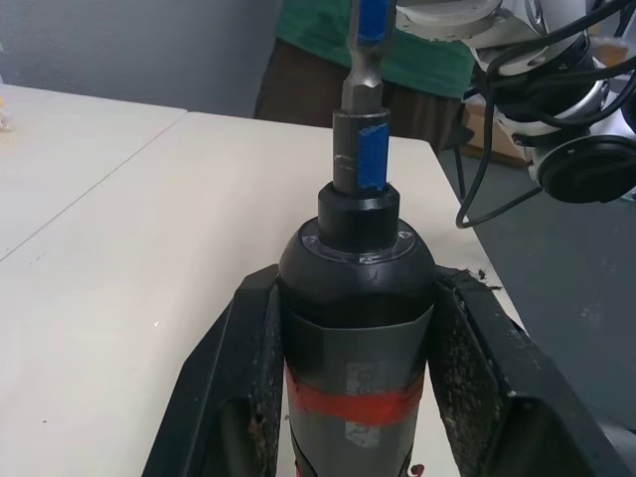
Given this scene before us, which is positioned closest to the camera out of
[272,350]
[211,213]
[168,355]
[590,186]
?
[272,350]

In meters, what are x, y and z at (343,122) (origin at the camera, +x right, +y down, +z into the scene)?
(0.004, -0.021, 0.070)

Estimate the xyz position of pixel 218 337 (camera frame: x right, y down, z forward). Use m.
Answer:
(-0.018, 0.017, 0.068)

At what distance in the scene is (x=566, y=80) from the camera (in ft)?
0.809

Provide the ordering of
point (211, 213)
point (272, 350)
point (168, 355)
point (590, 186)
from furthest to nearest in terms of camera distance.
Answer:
point (211, 213)
point (590, 186)
point (168, 355)
point (272, 350)

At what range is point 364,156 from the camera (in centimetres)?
7.1

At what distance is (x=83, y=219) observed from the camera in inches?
13.89

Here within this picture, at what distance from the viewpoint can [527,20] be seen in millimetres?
218

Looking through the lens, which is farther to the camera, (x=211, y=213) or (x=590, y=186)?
(x=211, y=213)

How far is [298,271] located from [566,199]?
11.95 inches

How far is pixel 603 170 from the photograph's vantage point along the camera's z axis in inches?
10.89

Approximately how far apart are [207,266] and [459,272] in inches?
10.33

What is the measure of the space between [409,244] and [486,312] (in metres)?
0.019

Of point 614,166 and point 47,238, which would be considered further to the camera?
point 47,238

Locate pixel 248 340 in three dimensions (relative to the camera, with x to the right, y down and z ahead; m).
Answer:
(-0.012, 0.017, 0.067)

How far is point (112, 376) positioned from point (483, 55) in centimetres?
30.8

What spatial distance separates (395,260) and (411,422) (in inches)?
1.70

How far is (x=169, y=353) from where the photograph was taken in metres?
0.244

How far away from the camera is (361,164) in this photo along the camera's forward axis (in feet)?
0.235

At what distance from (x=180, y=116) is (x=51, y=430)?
1.642 ft

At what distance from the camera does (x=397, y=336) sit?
7.6 centimetres

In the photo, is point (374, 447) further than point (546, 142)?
No

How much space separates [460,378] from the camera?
0.072 m
